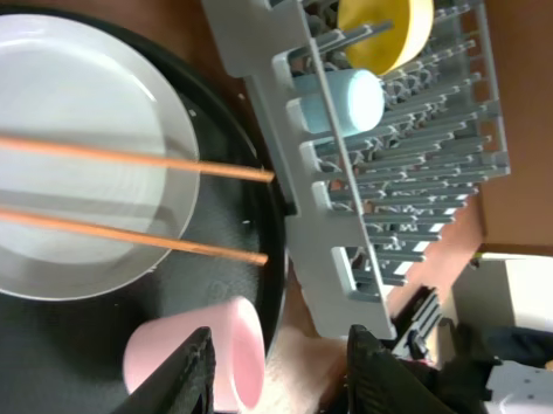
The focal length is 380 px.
Would a robot that picked up the shallow black tray seen at (16, 358) and carried it to the yellow bowl seen at (391, 48) need to move it farther from the camera or closer to the camera? Return JSON.
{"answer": "farther"}
Along the image's horizontal axis, which side of the jaws does the yellow bowl seen at (391, 48) fall on? Return JSON.
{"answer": "right"}
Name the horizontal side of the gripper, as seen in the picture, where the pink cup seen at (229, 317) is. Return JSON.
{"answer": "left"}
If you had to move the light blue cup seen at (354, 82) by hand to line it up with the gripper, which sideways direction in the image would you move it? Return JSON.
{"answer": "left"}
Is the claw currently positioned left of the shallow black tray seen at (16, 358)? Return JSON.
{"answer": false}
Compared with the yellow bowl seen at (391, 48), is the pink cup seen at (229, 317) farther from the camera or closer to it? Return JSON.
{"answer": "closer"}
